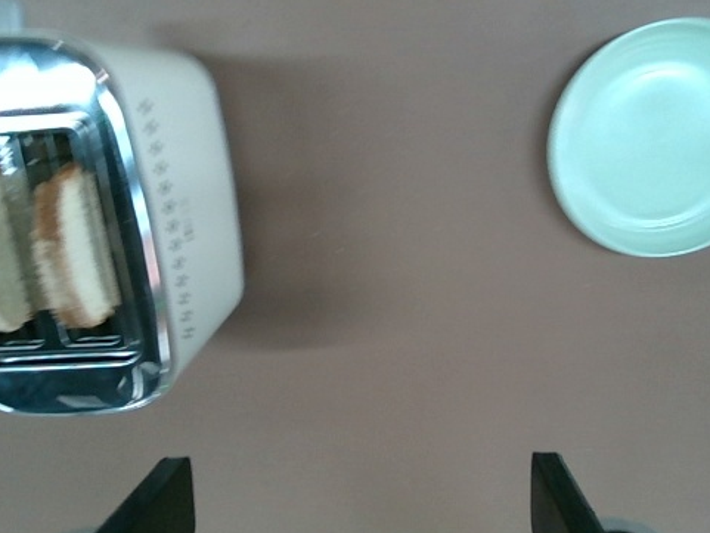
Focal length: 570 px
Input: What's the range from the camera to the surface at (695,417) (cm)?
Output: Roughly 55.6cm.
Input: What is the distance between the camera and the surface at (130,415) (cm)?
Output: 62.6cm from the camera.
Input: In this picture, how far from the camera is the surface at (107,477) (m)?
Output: It's roughly 0.654m from the lens.
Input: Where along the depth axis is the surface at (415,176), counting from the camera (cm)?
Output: The camera is 51.4cm from the surface at (415,176).
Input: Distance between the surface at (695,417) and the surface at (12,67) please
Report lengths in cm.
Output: Somewhere around 64.3cm.
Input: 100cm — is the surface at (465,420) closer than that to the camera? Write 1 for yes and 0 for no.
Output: 1
